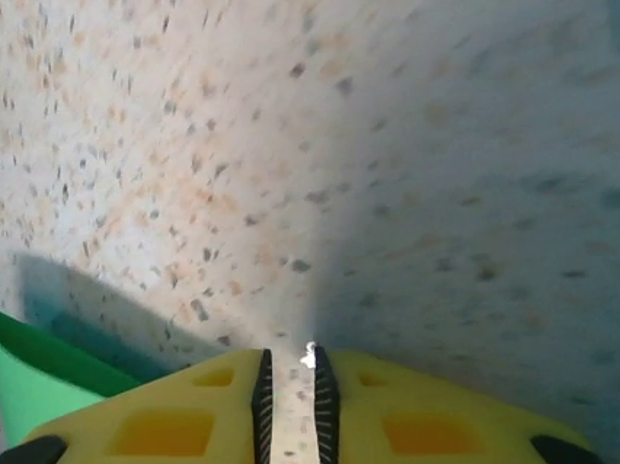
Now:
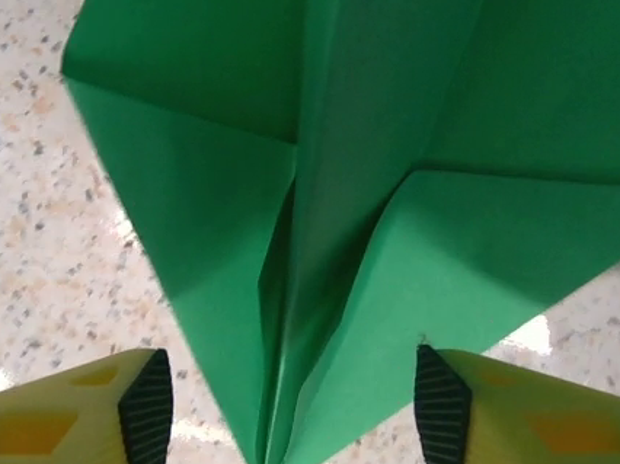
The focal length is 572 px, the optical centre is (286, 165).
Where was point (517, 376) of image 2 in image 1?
on the gripper
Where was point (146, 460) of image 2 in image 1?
on the gripper
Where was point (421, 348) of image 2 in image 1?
on the gripper
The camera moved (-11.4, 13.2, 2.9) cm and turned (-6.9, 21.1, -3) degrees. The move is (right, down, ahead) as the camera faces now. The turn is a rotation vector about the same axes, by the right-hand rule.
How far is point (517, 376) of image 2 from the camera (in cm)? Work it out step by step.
Match in image 1: it moves with the camera, so can't triangulate
Estimated depth: about 7.8 cm
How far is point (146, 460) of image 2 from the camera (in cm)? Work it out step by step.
Match in image 1: it moves with the camera, so can't triangulate
Estimated depth: about 8.0 cm
